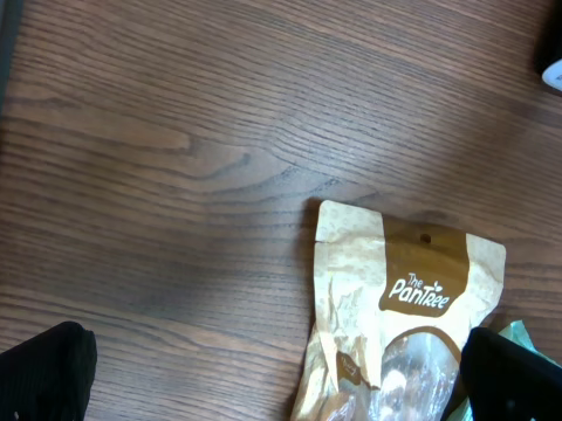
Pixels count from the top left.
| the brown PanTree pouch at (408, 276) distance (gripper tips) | 0.164 meters |
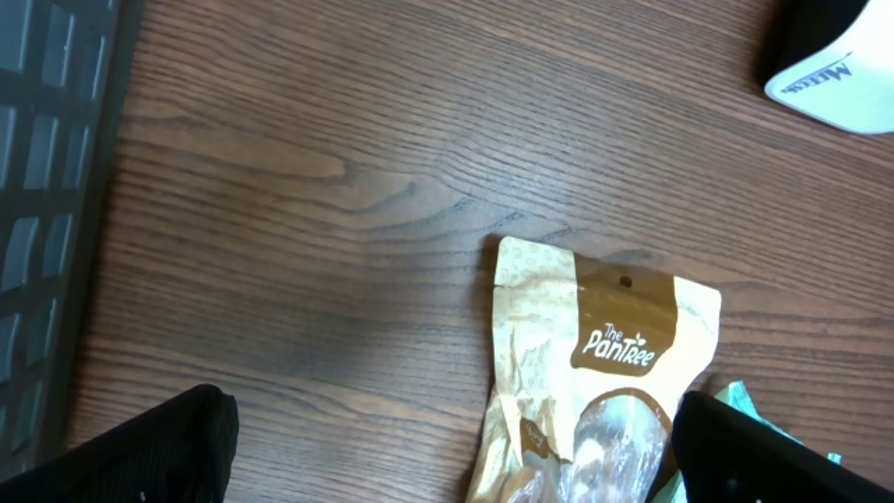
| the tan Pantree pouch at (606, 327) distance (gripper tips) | 0.162 meters |
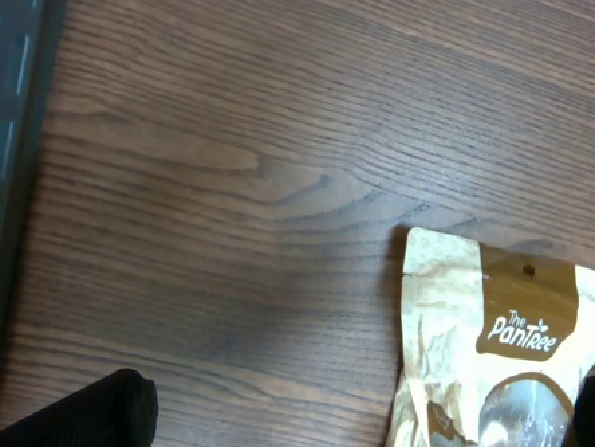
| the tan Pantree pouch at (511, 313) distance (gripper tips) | 0.162 meters |
